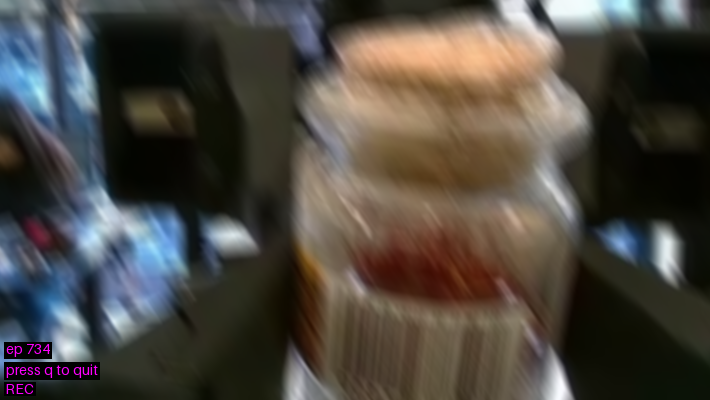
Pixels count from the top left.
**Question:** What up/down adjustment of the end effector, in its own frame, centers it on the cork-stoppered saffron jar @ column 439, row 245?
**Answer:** Up: 1.7 cm.

